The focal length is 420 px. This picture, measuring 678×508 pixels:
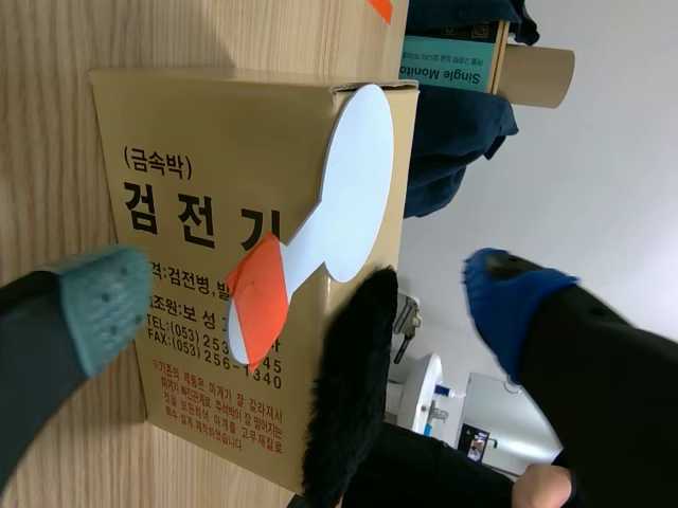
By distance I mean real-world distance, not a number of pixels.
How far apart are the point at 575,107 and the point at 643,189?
0.335 meters

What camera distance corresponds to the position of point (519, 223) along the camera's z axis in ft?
4.676

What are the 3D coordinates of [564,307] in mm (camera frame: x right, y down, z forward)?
(43, 11, 80)

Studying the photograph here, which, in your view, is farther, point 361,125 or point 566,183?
point 566,183

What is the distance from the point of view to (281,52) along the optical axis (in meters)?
0.265

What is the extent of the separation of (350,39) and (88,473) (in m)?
0.355

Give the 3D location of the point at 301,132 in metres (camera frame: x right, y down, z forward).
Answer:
(-0.013, -0.035, 0.121)

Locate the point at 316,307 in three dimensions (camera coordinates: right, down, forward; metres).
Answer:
(-0.010, 0.019, 0.142)

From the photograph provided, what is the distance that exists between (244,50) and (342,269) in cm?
15.8

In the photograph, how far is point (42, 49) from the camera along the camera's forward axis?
0.136m

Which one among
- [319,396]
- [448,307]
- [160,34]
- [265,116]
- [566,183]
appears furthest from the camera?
[448,307]

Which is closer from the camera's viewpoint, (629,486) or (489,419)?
(629,486)

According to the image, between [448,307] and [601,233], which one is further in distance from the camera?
[448,307]

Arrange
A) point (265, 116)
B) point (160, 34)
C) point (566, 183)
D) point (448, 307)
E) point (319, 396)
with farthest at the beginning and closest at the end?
point (448, 307) → point (566, 183) → point (160, 34) → point (319, 396) → point (265, 116)

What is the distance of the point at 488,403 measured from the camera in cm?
227.0

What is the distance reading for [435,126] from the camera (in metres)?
0.566

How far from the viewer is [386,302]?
0.187 meters

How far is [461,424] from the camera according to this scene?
2.295m

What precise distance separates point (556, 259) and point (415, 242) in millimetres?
542

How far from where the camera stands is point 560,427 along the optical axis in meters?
0.080

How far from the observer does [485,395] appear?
7.492 ft

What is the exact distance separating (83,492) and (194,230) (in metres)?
0.140

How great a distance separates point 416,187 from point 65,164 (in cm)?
55.5
